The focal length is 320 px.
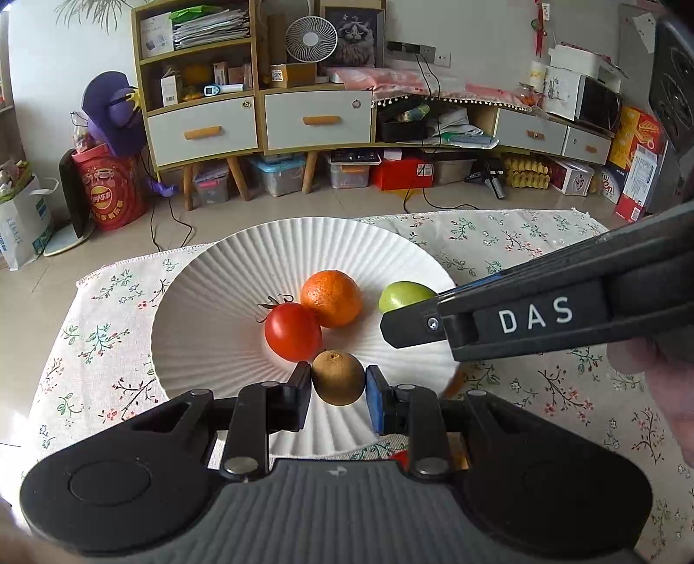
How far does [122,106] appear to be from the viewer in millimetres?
758

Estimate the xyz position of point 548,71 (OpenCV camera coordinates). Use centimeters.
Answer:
(106.7, -113.8, 106.3)

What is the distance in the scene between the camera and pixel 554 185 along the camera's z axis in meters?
1.357

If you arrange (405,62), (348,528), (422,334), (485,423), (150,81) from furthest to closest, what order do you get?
(405,62) > (150,81) > (422,334) > (485,423) > (348,528)

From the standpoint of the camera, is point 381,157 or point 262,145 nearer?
point 262,145

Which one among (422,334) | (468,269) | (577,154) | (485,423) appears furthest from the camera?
(577,154)

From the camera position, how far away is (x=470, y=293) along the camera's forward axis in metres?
0.076

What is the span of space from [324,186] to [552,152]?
1.111m

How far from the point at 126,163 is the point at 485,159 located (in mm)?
1419

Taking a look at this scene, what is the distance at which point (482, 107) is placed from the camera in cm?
105.6

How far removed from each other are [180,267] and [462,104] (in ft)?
4.108

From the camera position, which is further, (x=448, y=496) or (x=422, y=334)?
(x=422, y=334)

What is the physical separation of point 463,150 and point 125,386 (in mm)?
1329

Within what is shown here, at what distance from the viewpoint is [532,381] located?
0.664 ft

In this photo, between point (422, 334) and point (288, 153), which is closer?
point (422, 334)

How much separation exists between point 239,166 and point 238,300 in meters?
0.972

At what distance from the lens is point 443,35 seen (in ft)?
3.285

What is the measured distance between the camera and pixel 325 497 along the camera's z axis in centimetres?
5.2

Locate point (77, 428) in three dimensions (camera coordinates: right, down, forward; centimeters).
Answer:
(-19.4, 9.8, 16.7)

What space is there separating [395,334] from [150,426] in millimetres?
102

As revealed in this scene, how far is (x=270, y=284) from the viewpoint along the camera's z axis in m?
0.256

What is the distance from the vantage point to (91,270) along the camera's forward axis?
84.0cm

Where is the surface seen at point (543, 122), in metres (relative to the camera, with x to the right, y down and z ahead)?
(0.917, -0.778, 1.063)
